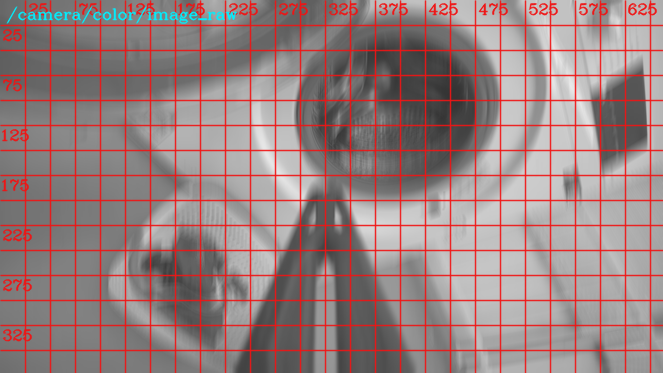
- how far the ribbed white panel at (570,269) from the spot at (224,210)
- Around 1756 mm
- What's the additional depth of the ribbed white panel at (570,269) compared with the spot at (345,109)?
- Around 463 mm
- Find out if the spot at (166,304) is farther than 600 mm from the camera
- Nope
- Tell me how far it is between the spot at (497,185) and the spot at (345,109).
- Around 515 mm
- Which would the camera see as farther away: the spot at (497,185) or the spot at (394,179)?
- The spot at (394,179)
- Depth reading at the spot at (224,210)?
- Around 535 mm
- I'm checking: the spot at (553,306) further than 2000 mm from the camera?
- Nope
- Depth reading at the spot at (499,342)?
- Around 1437 mm
